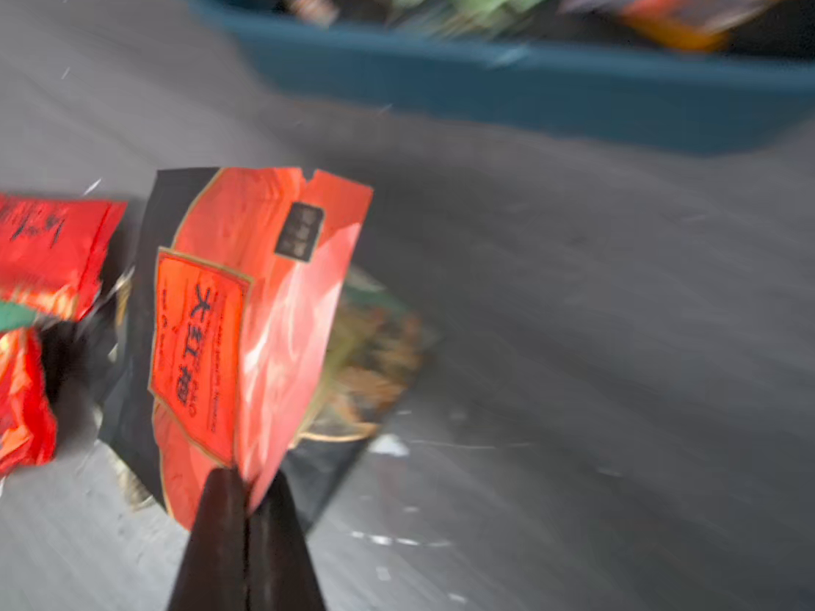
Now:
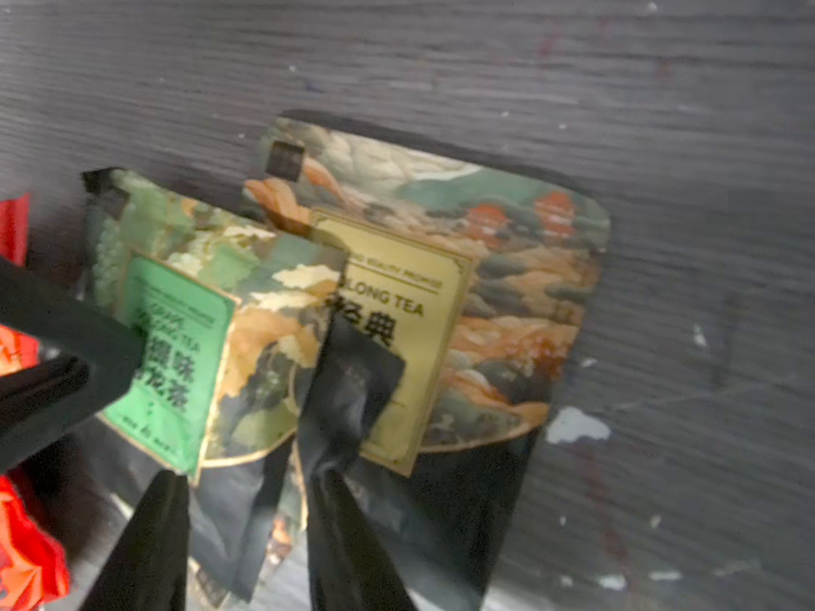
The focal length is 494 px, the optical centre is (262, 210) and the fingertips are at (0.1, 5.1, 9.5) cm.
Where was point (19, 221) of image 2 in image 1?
[109, 221]
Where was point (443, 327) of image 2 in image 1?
[337, 366]
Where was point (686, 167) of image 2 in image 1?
[475, 327]
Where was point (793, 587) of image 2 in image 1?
[464, 560]
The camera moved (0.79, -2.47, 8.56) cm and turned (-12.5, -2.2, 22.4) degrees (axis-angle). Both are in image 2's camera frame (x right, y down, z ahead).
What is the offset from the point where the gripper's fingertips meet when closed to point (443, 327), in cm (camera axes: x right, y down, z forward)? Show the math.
Same point in image 1: (337, 366)
Lens distortion: small
Corrected for the turn = (337, 366) rotated by (12.5, 2.2, -22.4) degrees = (385, 215)
Disparity in y = 215 - 327 = -112 px
Pixels from centre = 215 - 210 = 5 px
Depth = (focal length * move down - pixels from centre * move ahead) / disparity = (494 * (-2.47) - 5 * 8.56) / (-112) = (-1220.18 - 42.8) / (-112) = -1262.98 / (-112) = 11.3 cm
Right of the camera: about 4.1 cm
Down from the camera: about 2.5 cm
From the fingertips = (right, down, depth) - fingertips = (4.1, 2.5, 11.3) - (0.1, 5.1, 9.5) = (4.0, -2.6, 1.8) cm
Would closing now pinch that exact spot? no
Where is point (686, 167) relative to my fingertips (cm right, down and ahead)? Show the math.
Same point in image 1: (475, 327)
Lens distortion: small
Corrected for the turn = (475, 327) rotated by (12.5, 2.2, -22.4) degrees = (504, 127)
Disparity in x = 504 - 686 = -182 px
Pixels from centre = 504 - 262 = 242 px
Depth = (focal length * move right - pixels from centre * move ahead) / disparity = (494 * 0.79 - 242 * 8.56) / (-182) = (390.26 - 2071.52) / (-182) = -1681.26 / (-182) = 9.2 cm
Right of the camera = (x - centre x) * depth / focal length = (686 - 262) * 9.2 / 494 = 7.9 cm
Down from the camera = (y - centre y) * depth / focal length = (167 - 210) * 9.2 / 494 = -0.8 cm
From the fingertips = (right, down, depth) - fingertips = (7.9, -0.8, 9.2) - (0.1, 5.1, 9.5) = (7.8, -5.9, -0.3) cm
Would closing now pinch that exact spot? no
